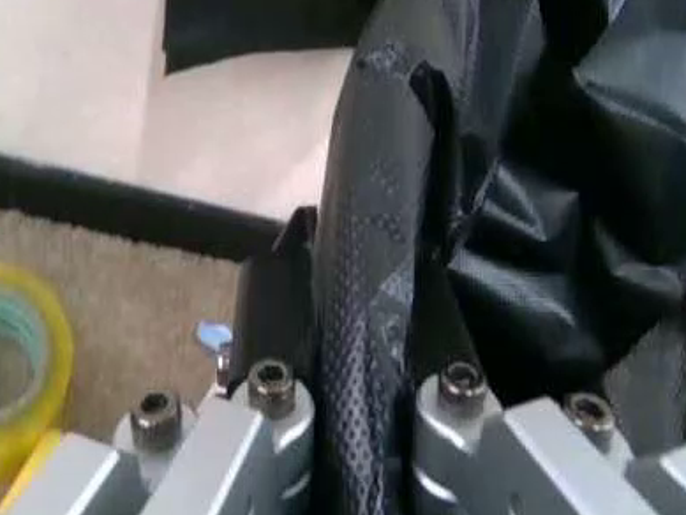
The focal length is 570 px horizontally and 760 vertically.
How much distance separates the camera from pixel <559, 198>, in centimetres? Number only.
16.9

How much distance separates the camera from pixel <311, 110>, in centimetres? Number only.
48.8

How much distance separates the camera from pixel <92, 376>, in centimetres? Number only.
46.1

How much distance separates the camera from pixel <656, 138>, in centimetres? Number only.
16.4

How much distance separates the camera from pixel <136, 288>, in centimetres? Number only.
51.7

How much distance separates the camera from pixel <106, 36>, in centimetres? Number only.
40.1

